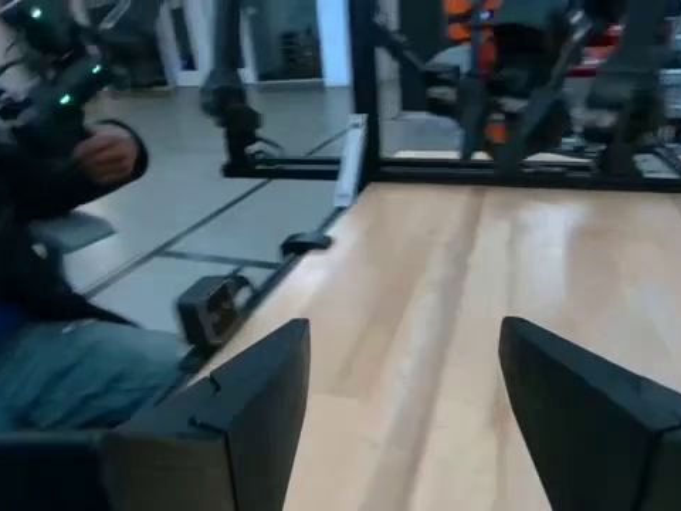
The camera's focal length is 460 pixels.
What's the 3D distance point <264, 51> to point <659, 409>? 565.0 centimetres
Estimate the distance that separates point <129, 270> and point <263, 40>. 386.0 centimetres
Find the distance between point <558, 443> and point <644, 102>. 63.7 centimetres
